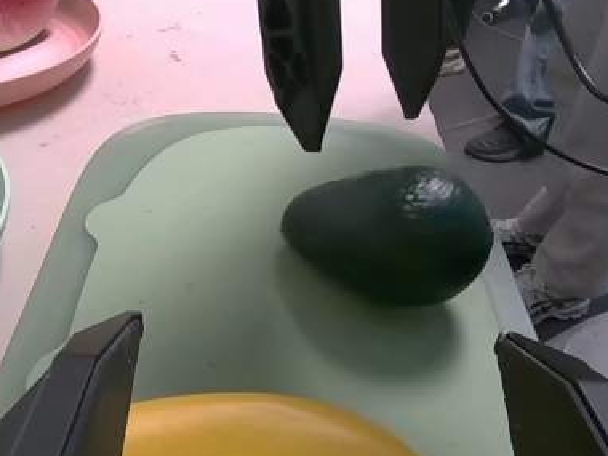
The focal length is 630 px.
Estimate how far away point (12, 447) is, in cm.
8.4
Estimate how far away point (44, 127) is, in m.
0.39
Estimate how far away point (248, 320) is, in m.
0.28
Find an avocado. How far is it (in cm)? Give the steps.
Position in the image: (400, 236)
Endpoints: (284, 236), (492, 236)
Apparent size = 492 - 284 = 208 px
Physical size ≈ 9.2 cm
Distance from the camera = focal length × physical size / apparent size = 630 × 9.2 / 208 = 27.9 cm
